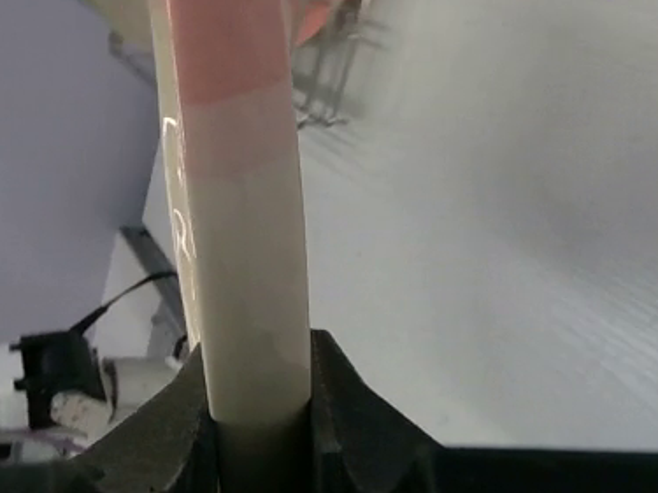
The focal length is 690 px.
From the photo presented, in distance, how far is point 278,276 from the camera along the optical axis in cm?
9.4

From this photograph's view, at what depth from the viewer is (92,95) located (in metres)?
0.821

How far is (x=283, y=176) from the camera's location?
0.298ft

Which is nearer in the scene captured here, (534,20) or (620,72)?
(620,72)

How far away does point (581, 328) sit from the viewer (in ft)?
1.096

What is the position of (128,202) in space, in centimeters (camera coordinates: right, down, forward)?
(-26.8, -5.9, 90.6)

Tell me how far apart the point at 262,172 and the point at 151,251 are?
767mm

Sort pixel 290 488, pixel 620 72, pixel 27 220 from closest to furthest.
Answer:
pixel 290 488
pixel 620 72
pixel 27 220

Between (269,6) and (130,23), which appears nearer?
(269,6)

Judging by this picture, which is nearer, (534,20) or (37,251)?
(534,20)

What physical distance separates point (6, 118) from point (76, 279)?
242mm

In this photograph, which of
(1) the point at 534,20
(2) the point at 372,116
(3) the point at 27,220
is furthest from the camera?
(3) the point at 27,220

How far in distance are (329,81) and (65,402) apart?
35.7 cm

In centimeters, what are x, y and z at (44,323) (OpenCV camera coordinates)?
(-39.3, 10.7, 92.5)

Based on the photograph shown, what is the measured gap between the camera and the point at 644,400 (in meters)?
0.307

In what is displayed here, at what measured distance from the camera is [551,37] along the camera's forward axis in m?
0.360

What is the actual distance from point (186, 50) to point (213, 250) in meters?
0.026

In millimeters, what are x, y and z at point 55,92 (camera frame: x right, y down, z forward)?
(-328, -185, 797)

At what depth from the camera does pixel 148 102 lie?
0.857 metres

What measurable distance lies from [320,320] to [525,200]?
0.658ft

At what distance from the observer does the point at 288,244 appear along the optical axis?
3.69 inches

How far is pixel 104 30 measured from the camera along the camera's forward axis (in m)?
0.794

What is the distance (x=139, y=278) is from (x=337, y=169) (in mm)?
412
